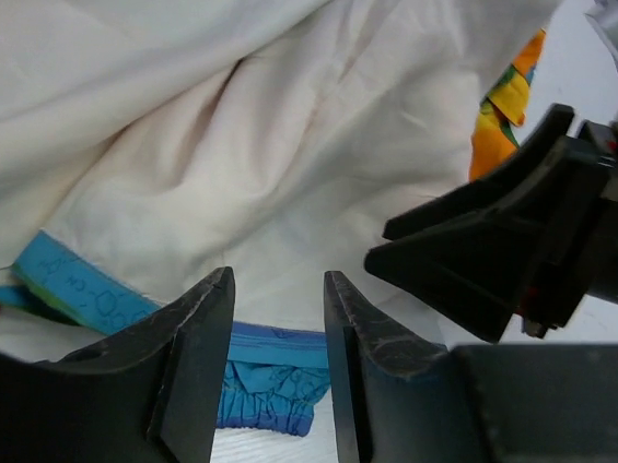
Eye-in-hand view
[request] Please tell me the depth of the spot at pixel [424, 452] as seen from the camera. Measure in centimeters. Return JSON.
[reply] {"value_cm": 4.5}
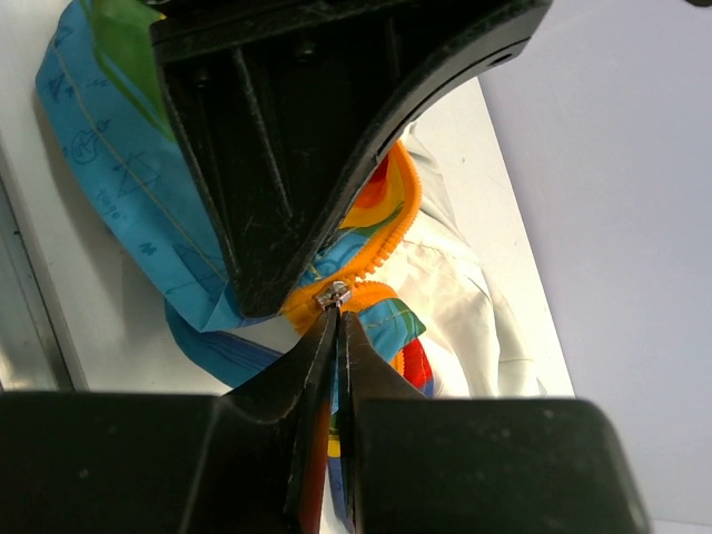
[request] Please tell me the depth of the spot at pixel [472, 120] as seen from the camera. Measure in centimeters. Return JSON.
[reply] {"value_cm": 68.3}
